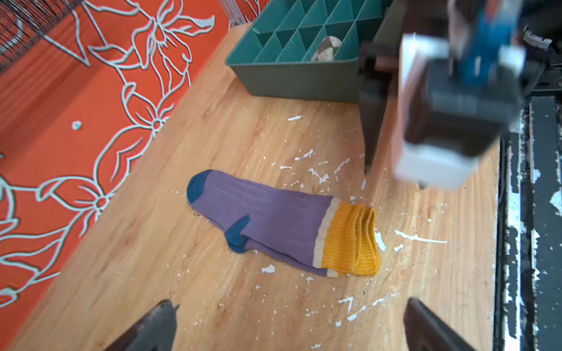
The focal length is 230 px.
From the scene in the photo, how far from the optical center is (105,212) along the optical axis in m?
0.551

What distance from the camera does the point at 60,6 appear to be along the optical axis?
1.568 ft

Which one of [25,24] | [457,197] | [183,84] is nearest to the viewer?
[457,197]

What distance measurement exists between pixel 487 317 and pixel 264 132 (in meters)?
0.383

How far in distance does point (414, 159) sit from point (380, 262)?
0.624ft

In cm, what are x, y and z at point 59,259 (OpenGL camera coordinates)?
(-49.3, -17.4, -52.6)

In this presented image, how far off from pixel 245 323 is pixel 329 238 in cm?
14.2

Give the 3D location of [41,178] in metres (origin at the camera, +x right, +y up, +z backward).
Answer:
(-0.495, -0.007, -0.492)

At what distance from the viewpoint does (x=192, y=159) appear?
0.508m

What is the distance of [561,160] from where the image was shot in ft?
0.759

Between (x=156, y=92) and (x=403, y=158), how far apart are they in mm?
714

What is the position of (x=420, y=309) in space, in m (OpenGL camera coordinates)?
(0.051, -0.046, -0.082)

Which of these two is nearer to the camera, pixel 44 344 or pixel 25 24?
pixel 44 344

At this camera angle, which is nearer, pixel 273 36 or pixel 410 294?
pixel 410 294

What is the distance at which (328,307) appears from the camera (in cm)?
25.5

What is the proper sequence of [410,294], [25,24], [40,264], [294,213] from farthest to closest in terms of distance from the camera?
[40,264] > [25,24] > [294,213] > [410,294]

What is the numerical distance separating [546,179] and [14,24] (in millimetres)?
827

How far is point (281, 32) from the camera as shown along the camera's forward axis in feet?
1.598

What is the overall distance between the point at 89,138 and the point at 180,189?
0.274m

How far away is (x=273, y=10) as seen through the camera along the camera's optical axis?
1.763 feet

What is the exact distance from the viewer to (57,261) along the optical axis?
524mm

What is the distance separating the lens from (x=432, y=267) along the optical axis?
23.2cm

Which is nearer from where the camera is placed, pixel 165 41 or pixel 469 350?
pixel 469 350
